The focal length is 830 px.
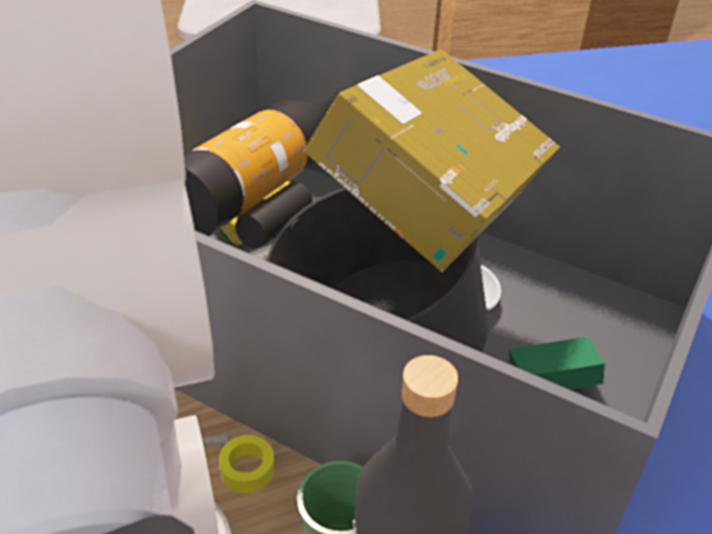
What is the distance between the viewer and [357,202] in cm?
85.3

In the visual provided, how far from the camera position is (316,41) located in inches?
39.06

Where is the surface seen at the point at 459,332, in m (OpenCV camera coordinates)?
(0.092, 0.058, 0.745)

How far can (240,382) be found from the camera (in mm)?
766

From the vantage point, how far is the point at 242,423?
2.648 ft

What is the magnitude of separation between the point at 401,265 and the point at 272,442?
0.780 ft

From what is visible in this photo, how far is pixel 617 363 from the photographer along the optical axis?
34.68 inches

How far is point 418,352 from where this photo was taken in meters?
0.614

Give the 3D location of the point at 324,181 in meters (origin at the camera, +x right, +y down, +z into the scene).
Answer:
(-0.042, -0.114, 1.104)

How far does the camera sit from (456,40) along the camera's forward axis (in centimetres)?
184.7

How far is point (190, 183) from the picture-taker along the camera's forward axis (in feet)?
2.451

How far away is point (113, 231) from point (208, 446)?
534 mm

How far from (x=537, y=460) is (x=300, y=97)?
60.4 centimetres

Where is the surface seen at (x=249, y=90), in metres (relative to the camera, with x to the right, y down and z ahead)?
(-0.137, -0.227, 1.065)

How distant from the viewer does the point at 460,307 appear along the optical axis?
72.9 centimetres
